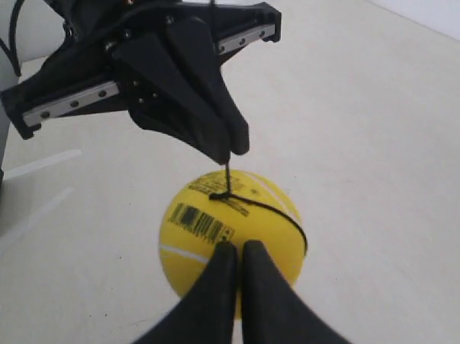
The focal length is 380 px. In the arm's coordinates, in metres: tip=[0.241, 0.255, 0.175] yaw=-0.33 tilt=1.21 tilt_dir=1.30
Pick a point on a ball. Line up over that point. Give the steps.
Ball: pixel (244, 206)
Going straight down, the gripper lands at: (241, 267)
Error right in the image ≈ 0.002 m
Error up in the image ≈ 0.011 m
Image right, in the arm's axes = (cos(yaw), sin(yaw)) = (cos(-0.33), sin(-0.33)) = (0.946, -0.324)
Image up, in the arm's axes = (-sin(yaw), cos(yaw)) = (0.324, 0.946)
Move = error right · image right + error up · image up = 0.002 · (0.946, -0.324) + 0.011 · (0.324, 0.946) = (0.005, 0.010) m
New position = tip + move = (0.241, 0.255) + (0.005, 0.010) = (0.246, 0.265) m
Length of the move = √(0.005² + 0.010²) = 0.011 m
Lined up to begin with (within 0.02 m)? 0.011 < 0.02, so yes
